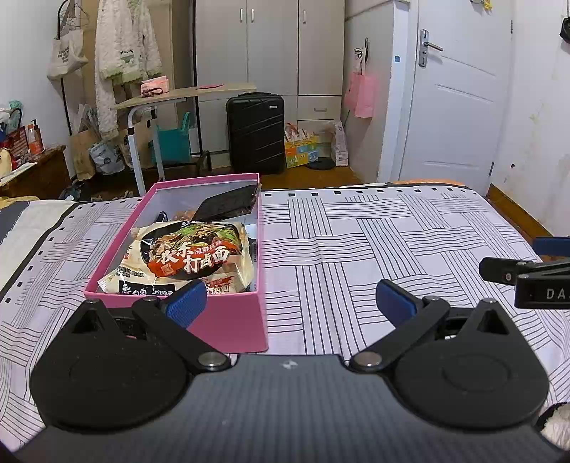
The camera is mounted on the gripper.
Give the pixel coordinates of the black suitcase. If something is missing from the image, reply "null".
(255, 132)
How far from the camera would you say the dark packet @ (228, 205) is? Tell me briefly. If something is missing from the image, reply "null".
Its depth is about 378 millimetres.
Checking: how far is the spot at pixel (229, 188) from my camera right now? Tell me briefly.
Close to 473 millimetres.
The spot at pixel (417, 133) is how far from the camera? Tell me briefly.
I'd say 1332 millimetres.
Locate a small side table and estimate the distance from the camera (millimetres). If something is missing from the image, reply "null".
(185, 94), 844 millimetres
